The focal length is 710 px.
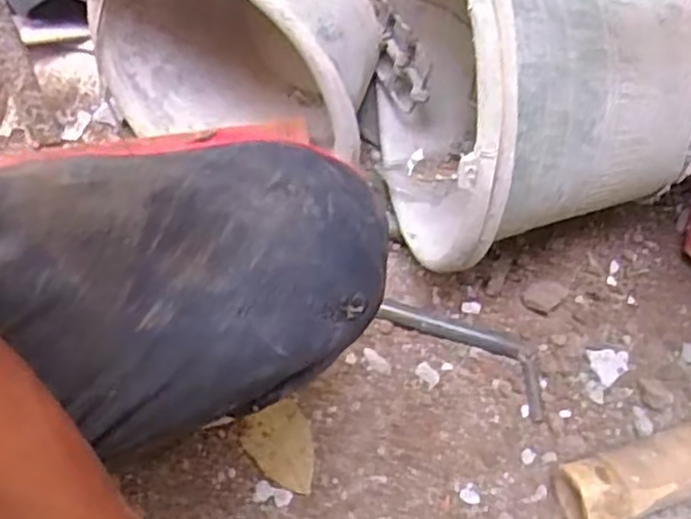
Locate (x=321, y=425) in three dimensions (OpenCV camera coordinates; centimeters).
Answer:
(-2.1, 15.0, 64.5)

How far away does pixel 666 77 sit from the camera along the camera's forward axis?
1.699 ft

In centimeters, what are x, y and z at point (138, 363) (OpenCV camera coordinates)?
(-9.2, 4.7, 32.6)

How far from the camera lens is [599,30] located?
495 mm

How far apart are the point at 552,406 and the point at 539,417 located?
1.6 centimetres

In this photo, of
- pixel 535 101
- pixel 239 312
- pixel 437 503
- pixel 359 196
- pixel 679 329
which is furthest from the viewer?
pixel 679 329

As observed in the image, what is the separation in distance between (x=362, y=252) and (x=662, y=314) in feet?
1.489

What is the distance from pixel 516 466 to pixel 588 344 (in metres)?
0.133

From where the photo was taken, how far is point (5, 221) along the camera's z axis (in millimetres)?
334

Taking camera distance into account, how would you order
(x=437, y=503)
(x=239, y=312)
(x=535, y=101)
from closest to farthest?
(x=239, y=312) < (x=535, y=101) < (x=437, y=503)

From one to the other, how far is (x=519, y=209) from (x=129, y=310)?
316mm

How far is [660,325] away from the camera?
0.671 metres

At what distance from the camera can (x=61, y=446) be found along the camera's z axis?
31.8 centimetres

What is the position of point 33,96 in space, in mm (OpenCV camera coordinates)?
(-289, -152, 684)

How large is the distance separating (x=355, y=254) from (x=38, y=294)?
0.142 meters

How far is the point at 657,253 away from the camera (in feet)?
2.283

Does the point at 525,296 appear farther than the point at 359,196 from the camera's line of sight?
Yes

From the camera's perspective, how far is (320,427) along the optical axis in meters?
0.641

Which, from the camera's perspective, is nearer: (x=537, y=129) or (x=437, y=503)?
(x=537, y=129)

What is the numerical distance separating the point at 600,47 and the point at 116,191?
1.143ft

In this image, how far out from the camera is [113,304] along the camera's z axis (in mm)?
321

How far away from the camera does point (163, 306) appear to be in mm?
318

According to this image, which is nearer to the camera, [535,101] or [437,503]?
[535,101]
